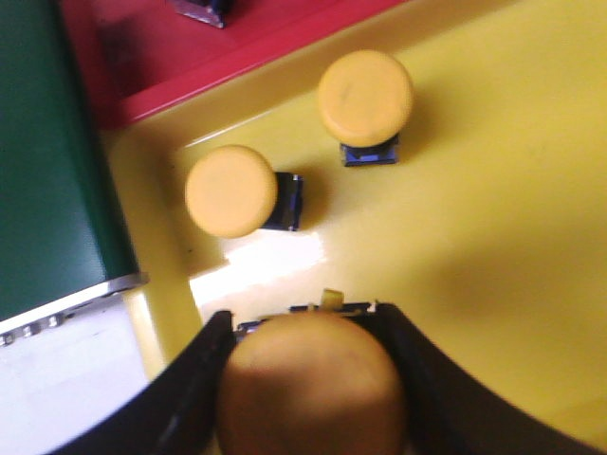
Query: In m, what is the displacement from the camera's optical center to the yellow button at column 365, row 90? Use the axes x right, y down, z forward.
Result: [0.025, -0.049, 0.183]
